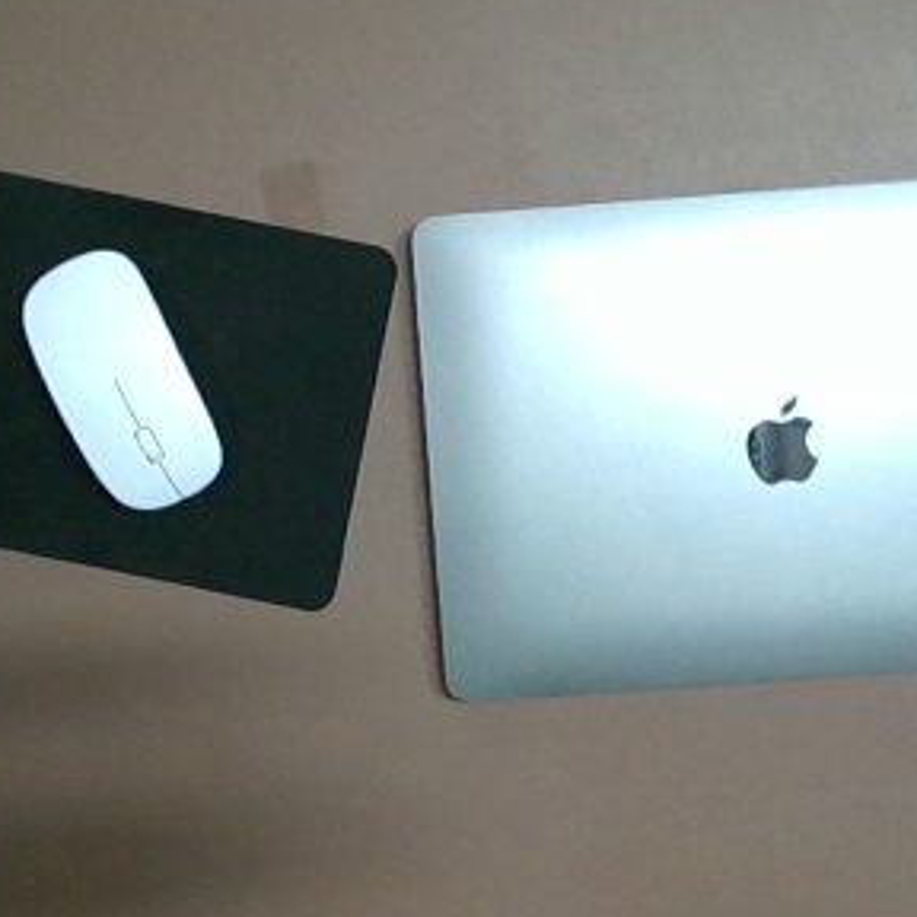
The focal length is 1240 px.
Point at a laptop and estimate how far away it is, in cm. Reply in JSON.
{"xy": [753, 434], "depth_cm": 53.4}
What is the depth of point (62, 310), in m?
0.519
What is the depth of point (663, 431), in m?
0.535
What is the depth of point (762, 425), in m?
0.534
